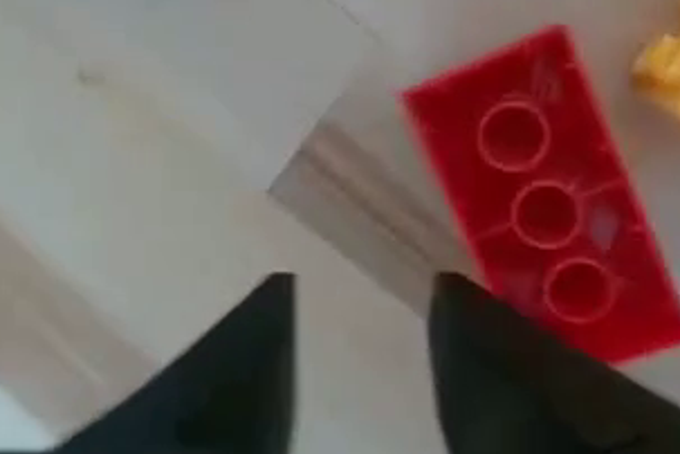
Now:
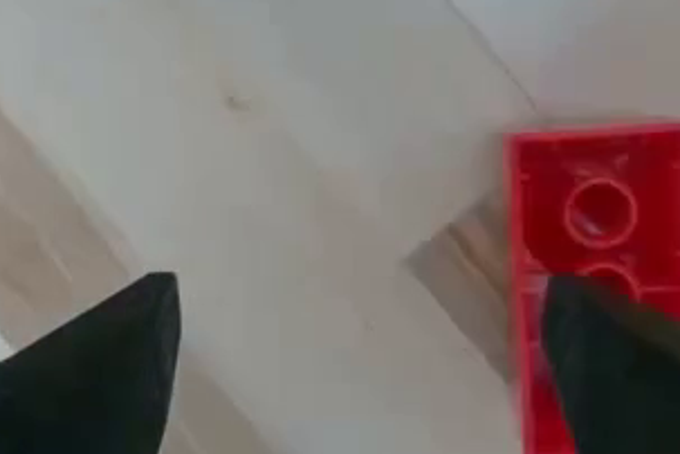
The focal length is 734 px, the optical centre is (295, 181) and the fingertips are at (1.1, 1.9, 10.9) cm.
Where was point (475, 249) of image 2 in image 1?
[330, 167]
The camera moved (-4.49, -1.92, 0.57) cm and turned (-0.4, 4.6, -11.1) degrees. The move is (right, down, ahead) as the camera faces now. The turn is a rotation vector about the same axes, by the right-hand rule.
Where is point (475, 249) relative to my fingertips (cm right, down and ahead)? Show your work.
Same point in image 1: (330, 167)
Lens distortion: small
Corrected for the turn = (330, 167) rotated by (0.4, -4.6, 11.1) degrees = (274, 163)
Disparity in x = 274 - 475 = -201 px
Pixels from centre = 274 - 295 = -21 px
Depth = (focal length * move right - pixels from centre * move ahead) / disparity = (734 * (-4.49) - (-21) * 0.57) / (-201) = (-3295.66 - (-11.97)) / (-201) = -3283.69 / (-201) = 16.3 cm
Right of the camera = (x - centre x) * depth / focal length = (475 - 295) * 16.3 / 734 = 4.0 cm
Down from the camera = (y - centre y) * depth / focal length = (249 - 181) * 16.3 / 734 = 1.5 cm
Offset = (right, down, depth) - fingertips = (4.0, 1.5, 16.3) - (1.1, 1.9, 10.9) = (2.9, -0.4, 5.4) cm
Between the fingers? no
